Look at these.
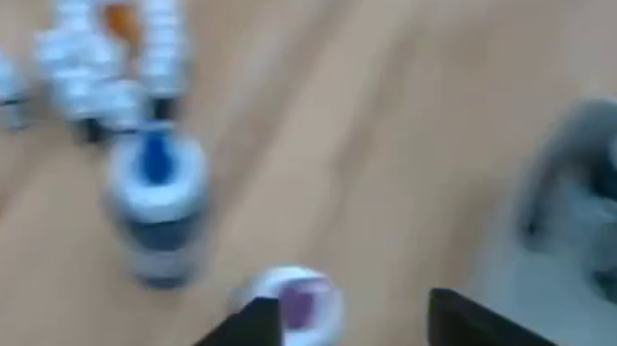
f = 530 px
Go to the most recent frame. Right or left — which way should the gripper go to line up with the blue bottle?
left
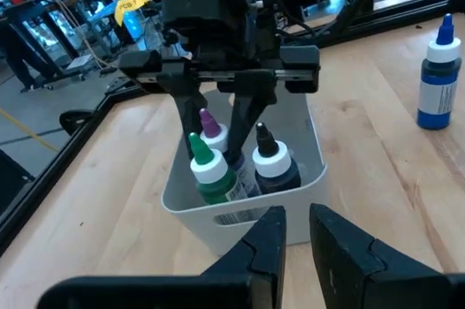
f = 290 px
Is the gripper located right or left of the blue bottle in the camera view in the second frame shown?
left
